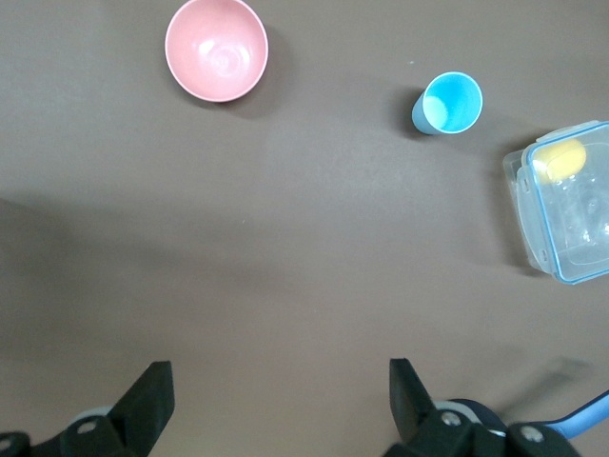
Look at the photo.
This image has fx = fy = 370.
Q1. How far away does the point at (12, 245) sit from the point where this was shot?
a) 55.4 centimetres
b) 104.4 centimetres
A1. a) 55.4 centimetres

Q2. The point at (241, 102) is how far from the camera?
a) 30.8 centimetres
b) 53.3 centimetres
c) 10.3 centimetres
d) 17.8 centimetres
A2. b) 53.3 centimetres

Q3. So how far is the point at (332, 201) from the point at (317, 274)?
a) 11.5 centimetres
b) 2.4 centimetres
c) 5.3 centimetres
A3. a) 11.5 centimetres

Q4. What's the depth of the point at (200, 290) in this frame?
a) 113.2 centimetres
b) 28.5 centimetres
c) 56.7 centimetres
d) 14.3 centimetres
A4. c) 56.7 centimetres

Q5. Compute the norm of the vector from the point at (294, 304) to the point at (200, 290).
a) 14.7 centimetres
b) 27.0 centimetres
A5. a) 14.7 centimetres

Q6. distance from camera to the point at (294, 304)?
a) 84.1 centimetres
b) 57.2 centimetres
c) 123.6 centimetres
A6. b) 57.2 centimetres

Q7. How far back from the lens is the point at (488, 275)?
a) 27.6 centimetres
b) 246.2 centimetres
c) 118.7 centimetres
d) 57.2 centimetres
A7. d) 57.2 centimetres

